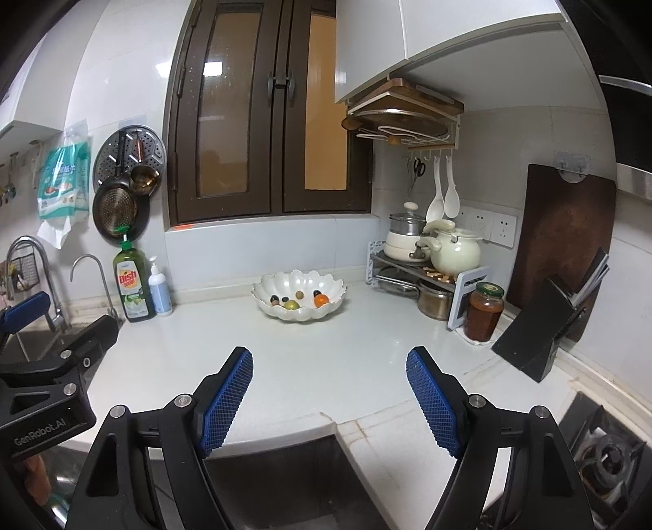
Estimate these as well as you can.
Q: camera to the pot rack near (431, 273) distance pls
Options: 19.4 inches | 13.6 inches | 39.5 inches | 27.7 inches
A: 27.7 inches
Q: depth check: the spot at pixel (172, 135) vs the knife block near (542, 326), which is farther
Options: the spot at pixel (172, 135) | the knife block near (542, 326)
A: the spot at pixel (172, 135)
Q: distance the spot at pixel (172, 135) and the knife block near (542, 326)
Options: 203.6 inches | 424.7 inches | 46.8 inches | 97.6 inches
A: 46.8 inches
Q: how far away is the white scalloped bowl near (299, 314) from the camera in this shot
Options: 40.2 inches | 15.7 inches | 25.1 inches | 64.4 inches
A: 25.1 inches
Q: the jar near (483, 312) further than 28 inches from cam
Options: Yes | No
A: No
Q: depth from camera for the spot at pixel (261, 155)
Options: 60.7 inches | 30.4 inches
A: 30.4 inches
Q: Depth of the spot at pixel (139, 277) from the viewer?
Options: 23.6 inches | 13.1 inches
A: 23.6 inches
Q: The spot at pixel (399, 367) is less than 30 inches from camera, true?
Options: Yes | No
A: Yes
